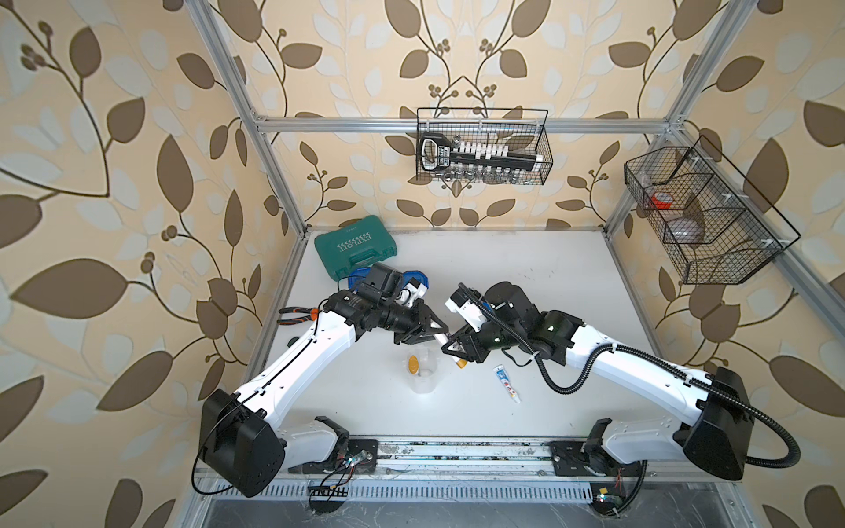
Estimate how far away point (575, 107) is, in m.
0.911
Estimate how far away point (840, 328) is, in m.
0.526
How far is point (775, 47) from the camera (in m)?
0.665
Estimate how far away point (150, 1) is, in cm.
65.9
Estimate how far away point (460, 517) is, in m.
0.692
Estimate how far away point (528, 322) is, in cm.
58.3
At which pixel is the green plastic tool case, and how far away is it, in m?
(339, 252), 1.109 m
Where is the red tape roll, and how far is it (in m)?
(662, 199), 0.826 m
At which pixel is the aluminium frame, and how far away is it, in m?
(262, 130), 0.955 m
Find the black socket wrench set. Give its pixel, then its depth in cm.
(453, 155), 86.4 cm
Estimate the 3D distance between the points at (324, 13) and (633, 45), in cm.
75.0
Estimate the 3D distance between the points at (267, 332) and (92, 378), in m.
0.500
